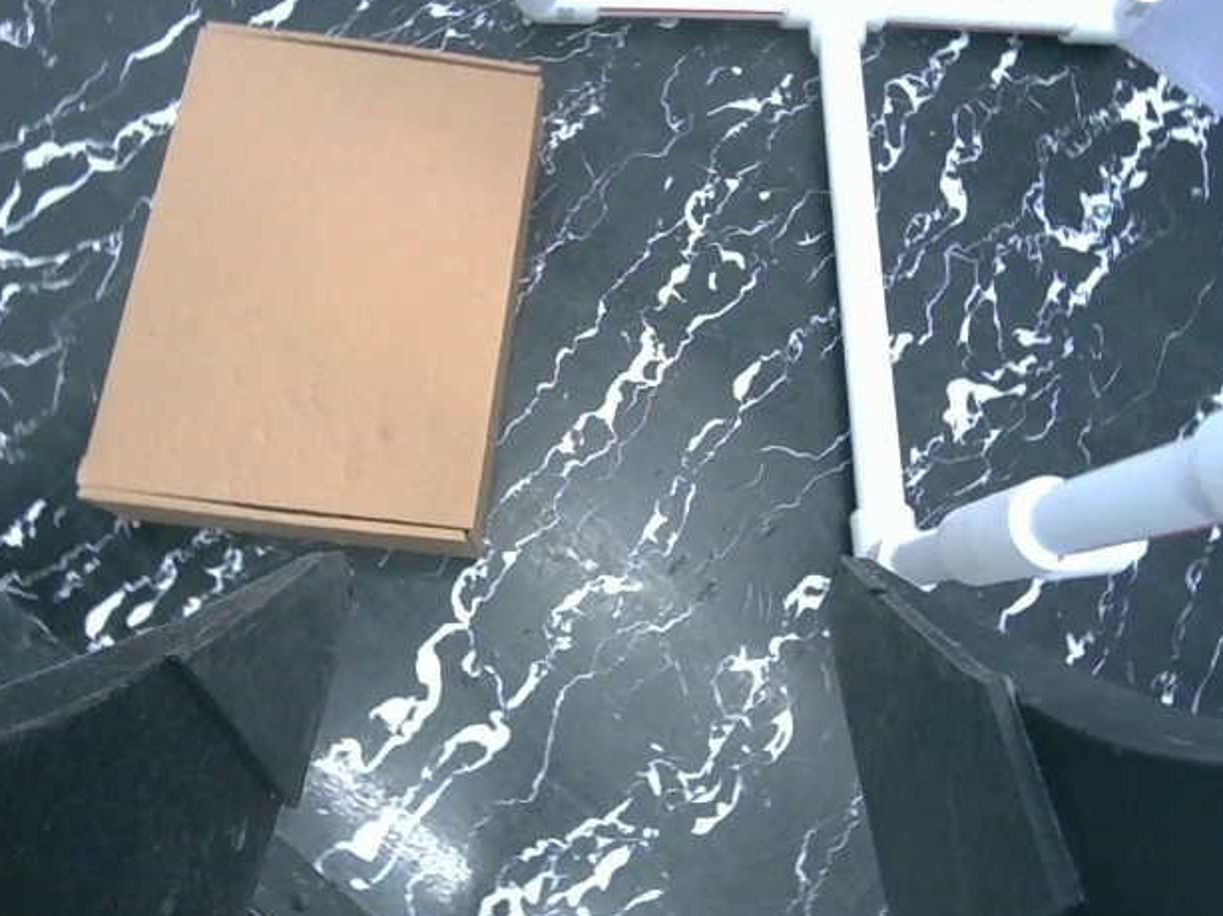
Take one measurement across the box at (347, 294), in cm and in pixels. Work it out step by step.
Actual size: about 18.4 cm
Edges: (139, 264), (511, 318)
Apparent size = sqrt((511 - 139)^2 + (318 - 264)^2) = 376 px
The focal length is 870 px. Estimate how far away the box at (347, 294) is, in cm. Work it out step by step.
Distance from the camera = focal length * actual size / apparent size = 870 * 18.4 / 376 = 42.6 cm
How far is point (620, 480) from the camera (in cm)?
47.8
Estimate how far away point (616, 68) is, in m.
0.543
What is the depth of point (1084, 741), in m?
0.070
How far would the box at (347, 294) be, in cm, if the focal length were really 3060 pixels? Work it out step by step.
Distance from the camera = focal length * actual size / apparent size = 3060 * 18.4 / 376 = 149.7 cm
